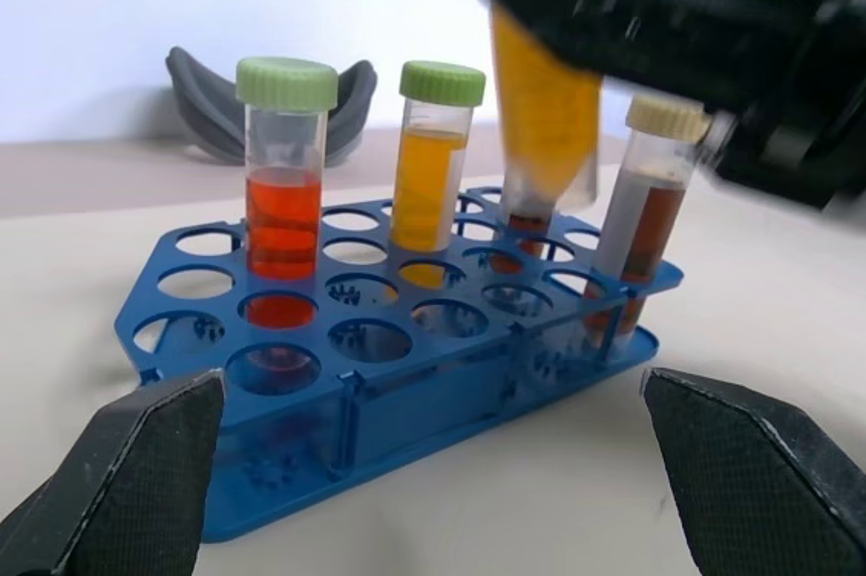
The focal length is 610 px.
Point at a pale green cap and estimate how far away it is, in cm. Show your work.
Location: (276, 83)
Edges: (236, 84), (337, 84)
Span in the image = 337 - 236 = 101 px
Actual span ≈ 3.3 cm
Depth = focal length × actual span / span in the image = 610 × 3.3 / 101 = 19.9 cm
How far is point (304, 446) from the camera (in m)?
0.188
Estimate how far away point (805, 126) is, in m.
0.125
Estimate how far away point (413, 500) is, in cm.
20.0
